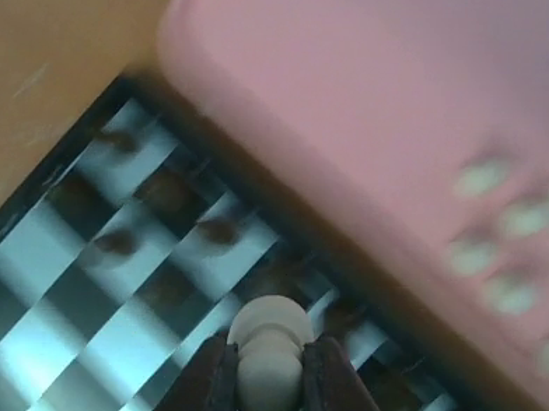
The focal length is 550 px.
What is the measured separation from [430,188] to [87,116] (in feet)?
0.540

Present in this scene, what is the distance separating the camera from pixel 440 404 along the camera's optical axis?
0.771ft

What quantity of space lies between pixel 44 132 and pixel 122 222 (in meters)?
0.069

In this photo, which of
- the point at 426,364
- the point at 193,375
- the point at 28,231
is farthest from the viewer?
the point at 28,231

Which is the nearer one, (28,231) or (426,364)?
(426,364)

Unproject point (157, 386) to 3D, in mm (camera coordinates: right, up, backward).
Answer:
(-52, -81, -249)

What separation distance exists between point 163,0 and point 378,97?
119mm

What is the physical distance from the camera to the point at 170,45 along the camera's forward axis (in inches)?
10.58

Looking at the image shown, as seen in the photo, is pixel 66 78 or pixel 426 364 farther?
pixel 66 78

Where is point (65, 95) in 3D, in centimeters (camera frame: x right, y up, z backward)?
(-10.7, 5.6, -27.5)

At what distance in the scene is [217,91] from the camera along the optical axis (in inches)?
10.27

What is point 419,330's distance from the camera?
24.4cm

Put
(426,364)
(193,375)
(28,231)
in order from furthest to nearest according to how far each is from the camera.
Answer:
(28,231) → (426,364) → (193,375)

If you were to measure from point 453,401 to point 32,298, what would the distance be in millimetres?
193

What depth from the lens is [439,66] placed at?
0.831 ft

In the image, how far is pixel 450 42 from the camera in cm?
25.3

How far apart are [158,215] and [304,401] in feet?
0.586

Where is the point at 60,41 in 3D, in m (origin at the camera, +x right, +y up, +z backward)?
(-0.110, 0.085, -0.277)

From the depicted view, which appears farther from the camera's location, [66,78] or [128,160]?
[66,78]

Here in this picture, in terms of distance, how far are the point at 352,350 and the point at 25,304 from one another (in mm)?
152

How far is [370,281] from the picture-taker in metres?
0.248

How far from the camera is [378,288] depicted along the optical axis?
0.248 meters

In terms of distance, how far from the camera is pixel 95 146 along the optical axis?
25.6cm
